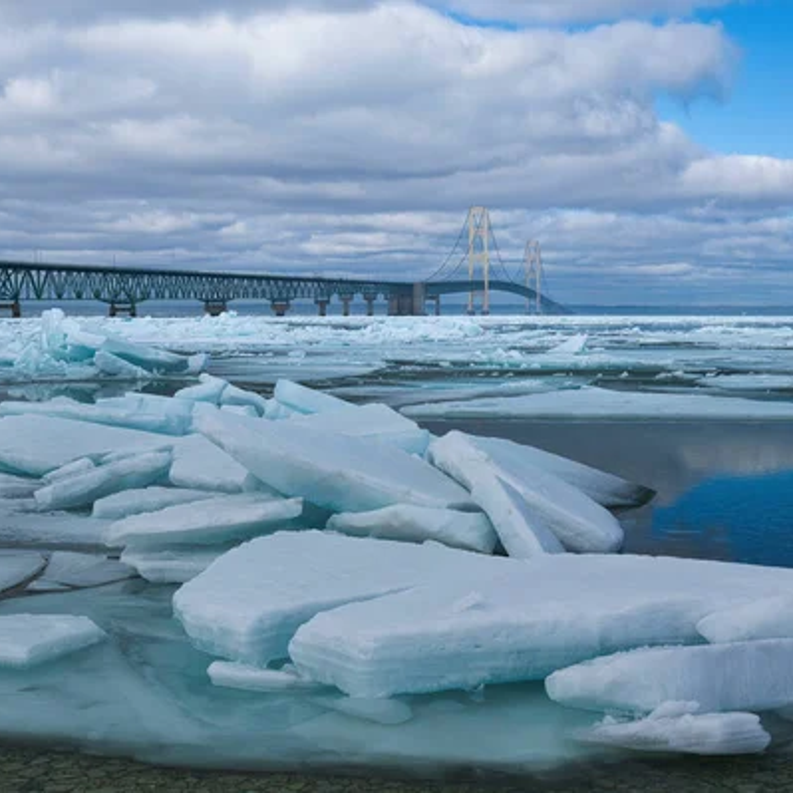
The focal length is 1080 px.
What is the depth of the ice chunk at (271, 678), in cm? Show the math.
Edges: (206, 671), (321, 686)
True size ≈ 35.6 cm
Size in pixels = √((321 - 206)² + (686 - 671)²) = 116 px
Depth = focal length · true size / size in pixels = 1080 · 35.6 / 116 = 331.4 cm
